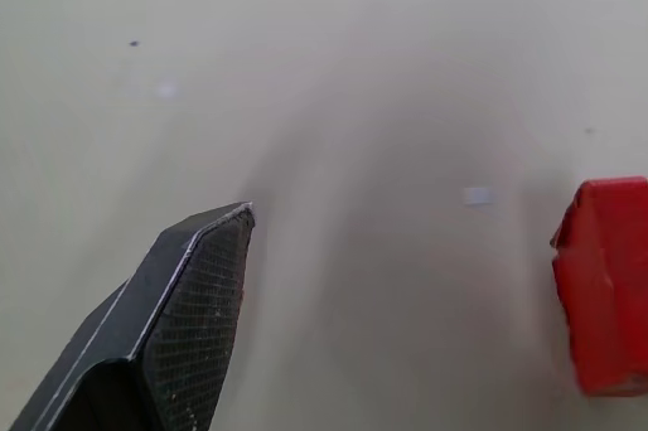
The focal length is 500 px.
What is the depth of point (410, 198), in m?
0.11
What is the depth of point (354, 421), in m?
0.09
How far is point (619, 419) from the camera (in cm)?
8.5
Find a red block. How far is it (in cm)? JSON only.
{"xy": [623, 284], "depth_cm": 7.3}
